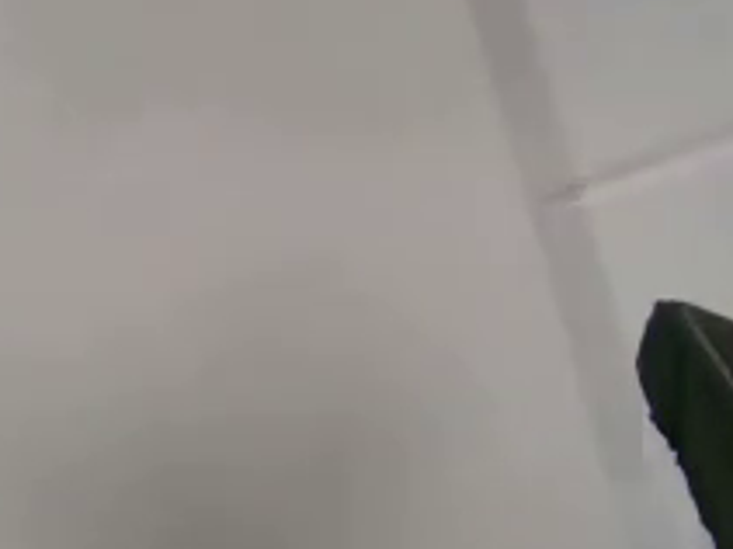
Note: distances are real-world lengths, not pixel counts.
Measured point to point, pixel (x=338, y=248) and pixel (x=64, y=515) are 18.5 cm apart.
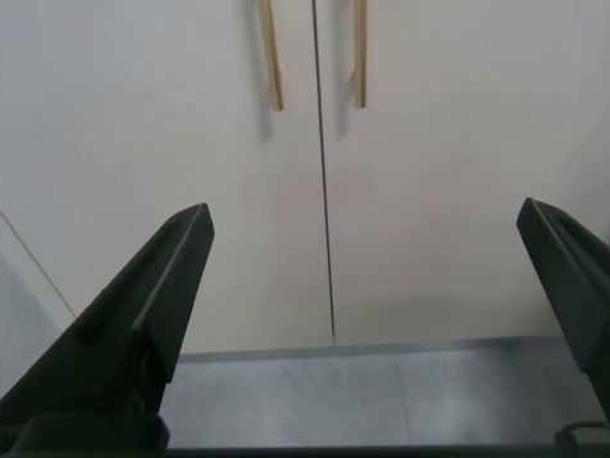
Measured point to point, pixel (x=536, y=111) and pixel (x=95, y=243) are 53.5 cm apart.
